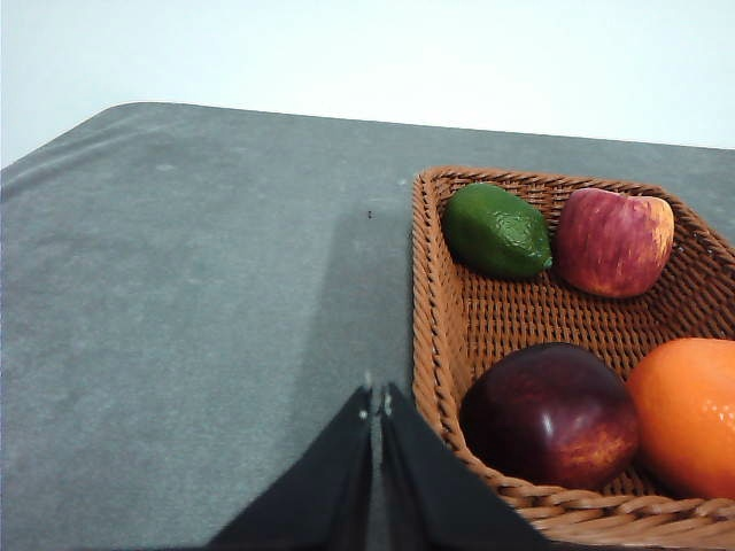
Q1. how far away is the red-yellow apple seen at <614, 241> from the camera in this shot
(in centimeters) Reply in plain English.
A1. The z-distance from the camera to the red-yellow apple seen at <614, 241> is 32.3 cm.

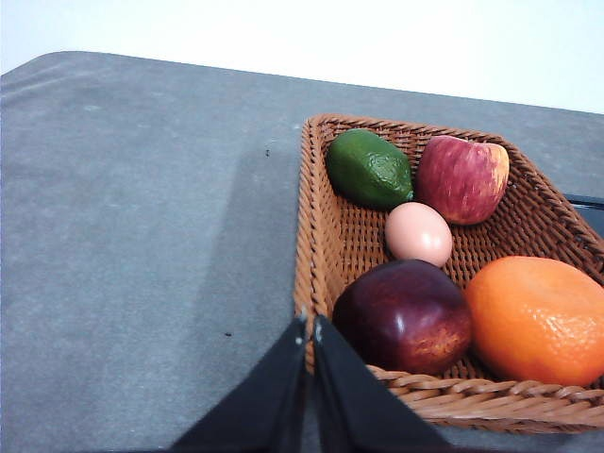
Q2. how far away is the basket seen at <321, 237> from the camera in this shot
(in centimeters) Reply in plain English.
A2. The z-distance from the camera to the basket seen at <321, 237> is 24.9 cm.

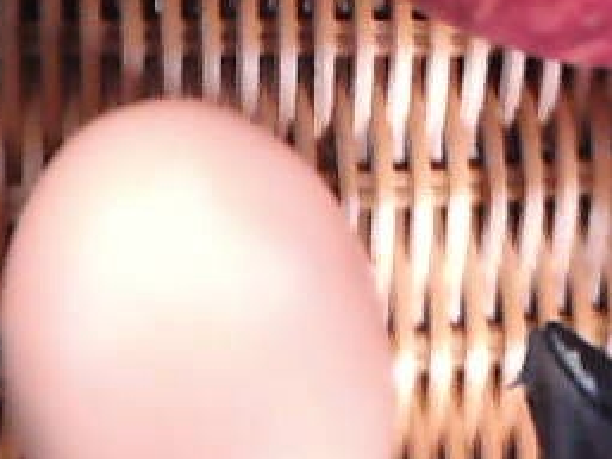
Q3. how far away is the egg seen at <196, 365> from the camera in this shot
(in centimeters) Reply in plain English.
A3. The z-distance from the camera to the egg seen at <196, 365> is 11.1 cm.

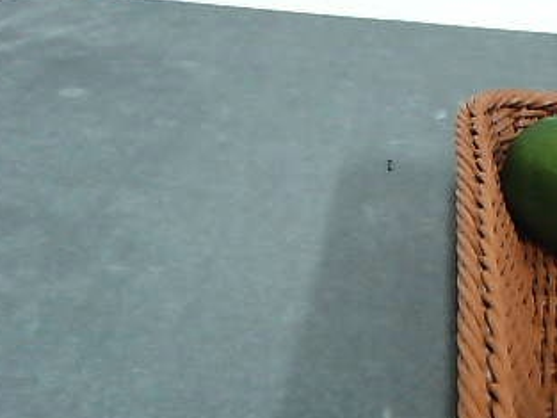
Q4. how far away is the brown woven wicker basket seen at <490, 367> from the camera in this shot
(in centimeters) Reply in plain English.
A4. The z-distance from the camera to the brown woven wicker basket seen at <490, 367> is 21.7 cm.

